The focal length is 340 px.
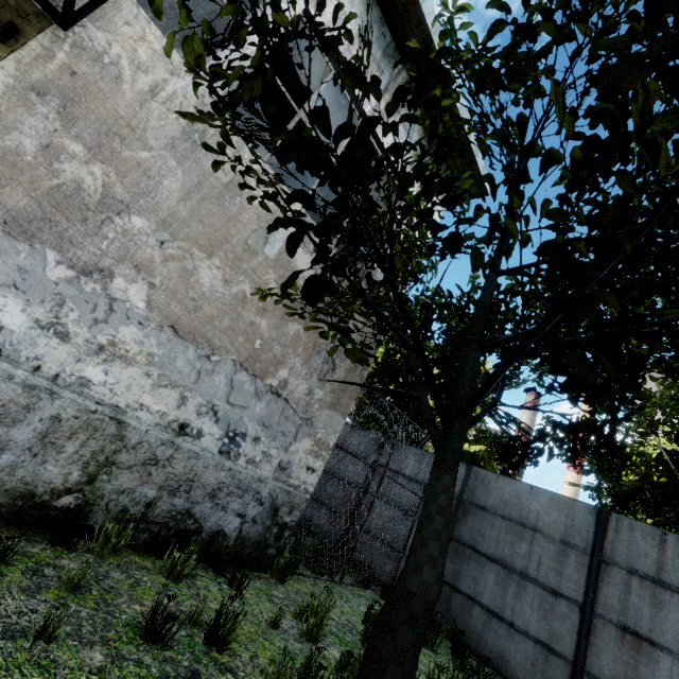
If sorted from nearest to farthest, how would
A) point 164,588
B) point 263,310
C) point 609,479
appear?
point 164,588, point 263,310, point 609,479

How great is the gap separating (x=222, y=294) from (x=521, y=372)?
4575 millimetres

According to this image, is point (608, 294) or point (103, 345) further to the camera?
point (103, 345)

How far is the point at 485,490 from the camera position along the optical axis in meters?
8.56

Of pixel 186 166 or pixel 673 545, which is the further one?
pixel 673 545

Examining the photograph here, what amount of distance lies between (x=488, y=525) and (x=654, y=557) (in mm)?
2944

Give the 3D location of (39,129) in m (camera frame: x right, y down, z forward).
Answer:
(-3.01, -2.10, 3.40)

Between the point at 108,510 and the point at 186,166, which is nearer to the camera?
the point at 108,510

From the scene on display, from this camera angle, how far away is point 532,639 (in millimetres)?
6707

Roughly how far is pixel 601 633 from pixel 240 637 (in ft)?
22.2

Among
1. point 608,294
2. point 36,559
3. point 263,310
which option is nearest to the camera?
point 608,294

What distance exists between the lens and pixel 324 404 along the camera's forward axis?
6.35 meters

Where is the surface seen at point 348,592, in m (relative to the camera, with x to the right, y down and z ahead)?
(0.19, 5.21, 6.99)

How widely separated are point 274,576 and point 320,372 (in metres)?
3.44

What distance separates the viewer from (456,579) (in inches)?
313

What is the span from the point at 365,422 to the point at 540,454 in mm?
8700

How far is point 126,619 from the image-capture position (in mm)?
2986

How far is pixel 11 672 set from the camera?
6.72 feet

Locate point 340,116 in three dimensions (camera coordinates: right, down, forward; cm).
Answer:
(1, -479, 729)

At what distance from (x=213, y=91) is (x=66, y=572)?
433cm

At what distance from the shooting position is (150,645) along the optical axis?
277cm

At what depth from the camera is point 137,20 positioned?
3.92 meters

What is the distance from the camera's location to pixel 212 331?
4773 millimetres
